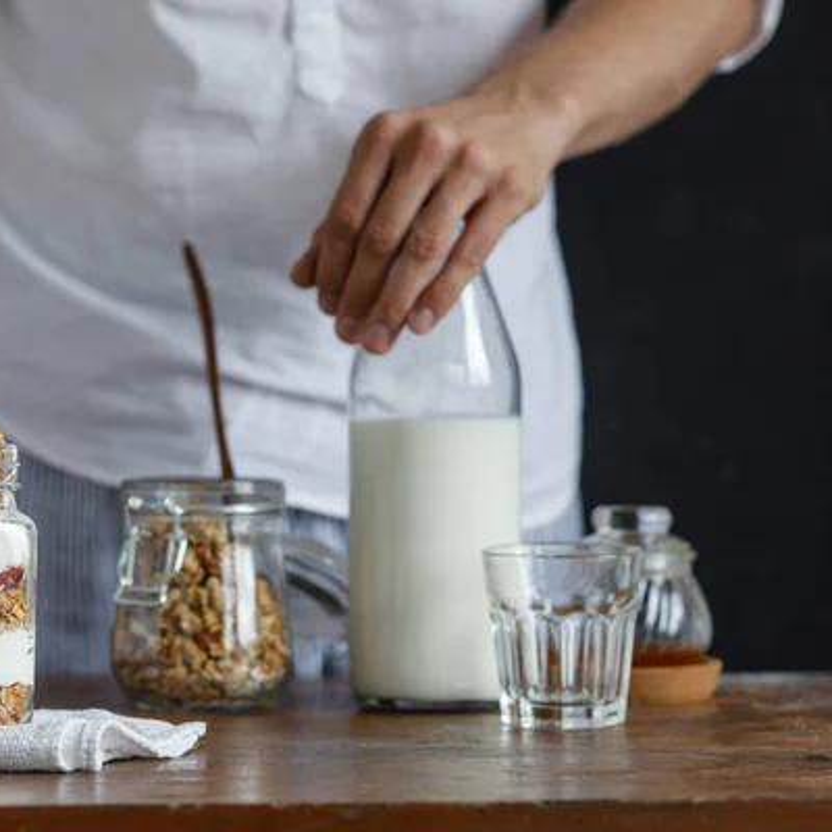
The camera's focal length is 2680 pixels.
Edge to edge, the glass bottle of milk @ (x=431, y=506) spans 0.1 m.
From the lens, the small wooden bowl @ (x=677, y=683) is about 1.7 m away.
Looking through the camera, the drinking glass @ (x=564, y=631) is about 1.6 m away.
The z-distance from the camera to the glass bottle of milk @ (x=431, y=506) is 1.7 m.
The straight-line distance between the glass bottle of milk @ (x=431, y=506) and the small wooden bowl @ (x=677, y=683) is 0.2 m.
